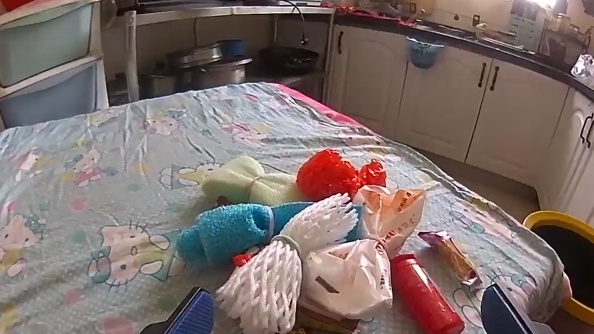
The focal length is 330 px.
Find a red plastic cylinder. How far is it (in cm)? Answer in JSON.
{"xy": [412, 285], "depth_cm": 27.4}
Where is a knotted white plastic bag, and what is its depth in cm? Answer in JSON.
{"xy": [348, 278], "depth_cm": 22.7}
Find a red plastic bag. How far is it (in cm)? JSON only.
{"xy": [324, 175], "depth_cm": 34.5}
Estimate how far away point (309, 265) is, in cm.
22.8
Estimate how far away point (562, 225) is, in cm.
53.3
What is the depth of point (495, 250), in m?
0.36
